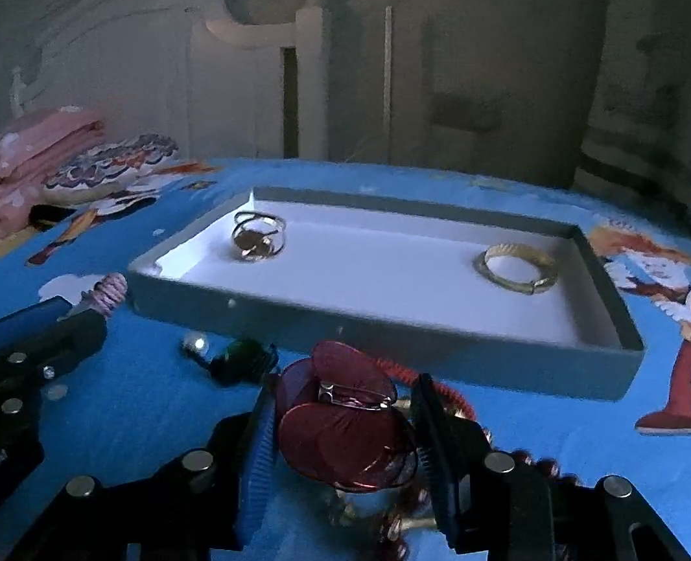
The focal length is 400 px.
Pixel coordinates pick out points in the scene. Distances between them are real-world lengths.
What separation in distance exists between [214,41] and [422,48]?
58.4cm

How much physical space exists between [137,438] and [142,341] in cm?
7.5

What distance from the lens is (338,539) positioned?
119 mm

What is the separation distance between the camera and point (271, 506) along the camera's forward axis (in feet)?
0.43

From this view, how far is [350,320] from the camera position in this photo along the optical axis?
0.19 metres

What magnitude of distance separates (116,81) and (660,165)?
59.96 inches

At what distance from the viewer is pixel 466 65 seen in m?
0.86

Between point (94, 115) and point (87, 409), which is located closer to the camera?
point (87, 409)

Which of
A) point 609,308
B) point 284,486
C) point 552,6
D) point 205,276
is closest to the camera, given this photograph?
point 284,486

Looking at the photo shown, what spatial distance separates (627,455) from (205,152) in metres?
1.23

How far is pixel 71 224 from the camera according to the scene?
1.268ft

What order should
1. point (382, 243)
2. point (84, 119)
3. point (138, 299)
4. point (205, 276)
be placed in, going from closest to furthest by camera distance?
1. point (138, 299)
2. point (205, 276)
3. point (382, 243)
4. point (84, 119)

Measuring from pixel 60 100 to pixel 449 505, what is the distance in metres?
1.76

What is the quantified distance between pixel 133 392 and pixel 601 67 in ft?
2.93

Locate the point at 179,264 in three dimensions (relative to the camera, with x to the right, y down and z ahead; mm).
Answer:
(-121, -12, 273)

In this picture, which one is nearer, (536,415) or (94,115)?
(536,415)

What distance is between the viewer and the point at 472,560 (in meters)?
0.11

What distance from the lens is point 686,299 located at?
255 millimetres

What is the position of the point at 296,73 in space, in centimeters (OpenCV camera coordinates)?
(-13.0, -54.7, 95.1)

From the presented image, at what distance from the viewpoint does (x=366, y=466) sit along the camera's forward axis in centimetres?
9.3

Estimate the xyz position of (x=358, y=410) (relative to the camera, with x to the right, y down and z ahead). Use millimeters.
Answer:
(3, 35, 104)

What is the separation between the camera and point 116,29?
98.2cm

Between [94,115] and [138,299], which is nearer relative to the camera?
[138,299]
